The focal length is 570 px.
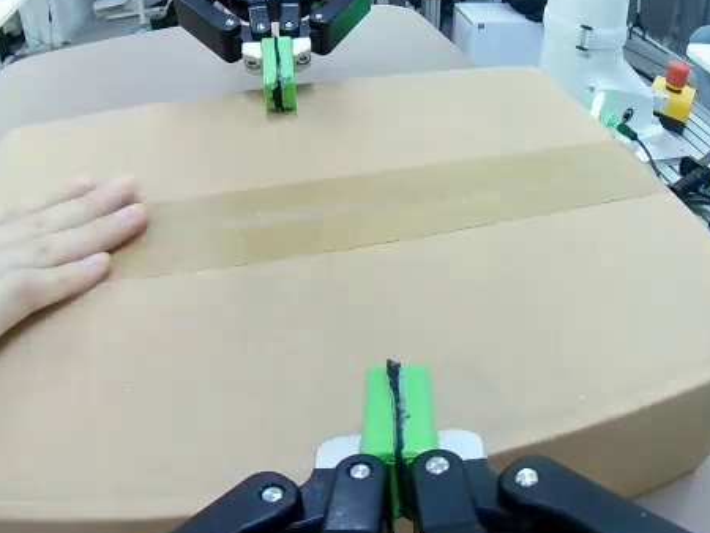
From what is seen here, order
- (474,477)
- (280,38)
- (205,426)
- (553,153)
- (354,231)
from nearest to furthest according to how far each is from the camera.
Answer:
(474,477), (205,426), (354,231), (553,153), (280,38)

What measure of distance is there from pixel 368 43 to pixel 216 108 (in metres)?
0.393

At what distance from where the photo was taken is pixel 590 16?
0.621 metres

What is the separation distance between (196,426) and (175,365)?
2.3cm

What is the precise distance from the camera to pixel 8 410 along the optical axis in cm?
14.9

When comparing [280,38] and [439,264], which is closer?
[439,264]

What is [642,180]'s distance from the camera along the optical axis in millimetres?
255

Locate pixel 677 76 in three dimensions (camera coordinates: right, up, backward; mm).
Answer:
(505, 288, -758)

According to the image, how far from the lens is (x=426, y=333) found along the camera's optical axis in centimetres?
18.6

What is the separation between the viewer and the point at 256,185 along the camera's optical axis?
0.828 ft

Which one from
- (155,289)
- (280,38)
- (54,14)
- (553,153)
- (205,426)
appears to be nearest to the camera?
(205,426)

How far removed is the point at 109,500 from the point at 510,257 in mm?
163

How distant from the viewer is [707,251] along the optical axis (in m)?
0.201

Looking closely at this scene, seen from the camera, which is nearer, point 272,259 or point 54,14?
point 272,259

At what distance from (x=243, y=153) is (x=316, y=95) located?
0.071 meters

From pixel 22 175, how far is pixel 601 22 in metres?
0.655

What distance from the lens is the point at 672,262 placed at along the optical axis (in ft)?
0.656

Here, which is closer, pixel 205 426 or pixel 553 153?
pixel 205 426

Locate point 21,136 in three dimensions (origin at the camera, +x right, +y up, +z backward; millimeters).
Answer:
(-199, 75, -295)

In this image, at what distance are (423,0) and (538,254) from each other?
2.174 meters

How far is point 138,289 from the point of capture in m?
0.205

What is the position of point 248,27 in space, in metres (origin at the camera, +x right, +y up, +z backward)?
(-0.061, 0.137, -0.304)

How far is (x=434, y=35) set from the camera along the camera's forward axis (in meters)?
0.673
